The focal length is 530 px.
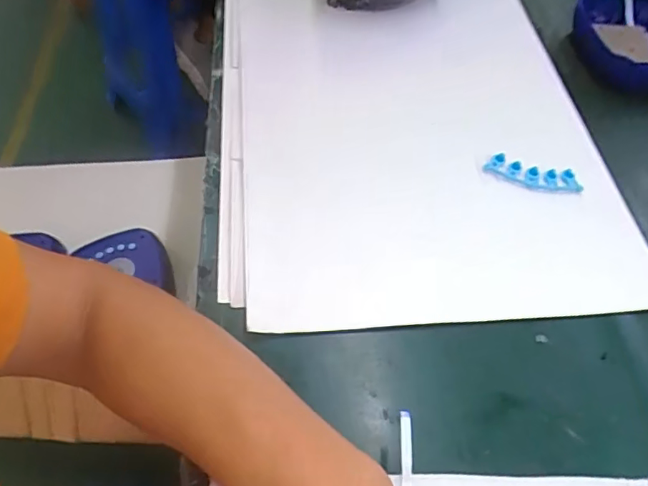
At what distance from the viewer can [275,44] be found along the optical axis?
3.188 feet

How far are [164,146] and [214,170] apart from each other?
4.028 feet

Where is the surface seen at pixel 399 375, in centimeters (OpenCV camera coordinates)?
(5.9, 10.4, 41.1)

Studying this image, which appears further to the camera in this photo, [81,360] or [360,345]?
[360,345]

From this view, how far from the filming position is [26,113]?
171.2cm

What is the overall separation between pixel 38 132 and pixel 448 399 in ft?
5.74

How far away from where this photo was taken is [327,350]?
0.41m

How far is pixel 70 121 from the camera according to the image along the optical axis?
1672 mm

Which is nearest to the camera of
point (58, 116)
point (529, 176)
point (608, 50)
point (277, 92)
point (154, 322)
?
point (154, 322)

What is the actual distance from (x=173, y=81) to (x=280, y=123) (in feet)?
0.99

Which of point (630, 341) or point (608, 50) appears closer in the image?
point (630, 341)

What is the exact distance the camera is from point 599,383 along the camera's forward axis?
424 millimetres

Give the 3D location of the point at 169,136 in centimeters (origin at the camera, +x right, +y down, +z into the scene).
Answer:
(-47.7, -32.9, 161.7)

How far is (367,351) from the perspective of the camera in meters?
0.42

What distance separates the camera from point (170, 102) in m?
1.47

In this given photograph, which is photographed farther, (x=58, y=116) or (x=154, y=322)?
(x=58, y=116)

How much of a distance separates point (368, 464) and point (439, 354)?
136mm

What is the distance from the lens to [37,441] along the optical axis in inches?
34.05

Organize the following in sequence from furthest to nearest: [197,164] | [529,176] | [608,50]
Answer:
1. [197,164]
2. [608,50]
3. [529,176]

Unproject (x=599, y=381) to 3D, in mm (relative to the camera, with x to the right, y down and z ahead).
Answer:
(223, 112, 425)

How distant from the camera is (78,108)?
162.5 cm

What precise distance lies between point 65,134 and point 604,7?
1.57 meters

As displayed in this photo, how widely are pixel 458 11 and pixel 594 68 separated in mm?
217
